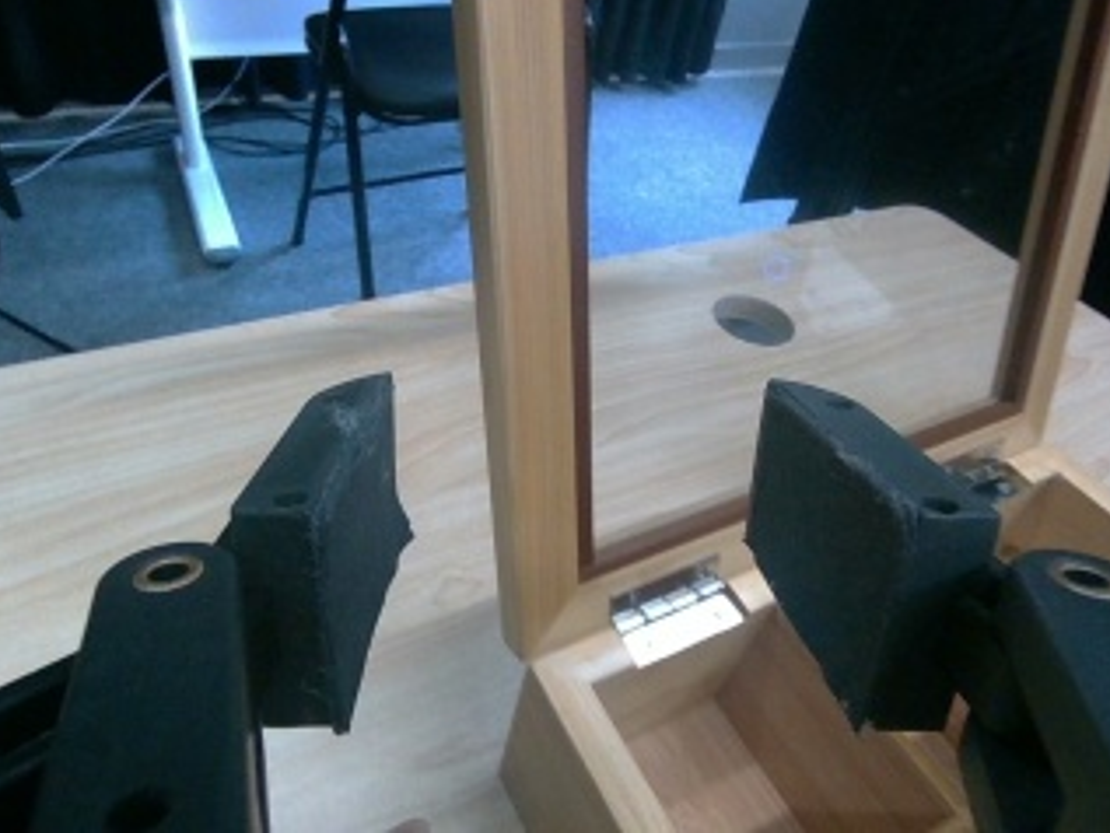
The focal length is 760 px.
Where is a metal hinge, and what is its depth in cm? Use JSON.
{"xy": [667, 607], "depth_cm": 21.7}
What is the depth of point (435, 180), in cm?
172.2
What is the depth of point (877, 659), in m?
0.076
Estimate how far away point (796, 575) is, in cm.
9.2
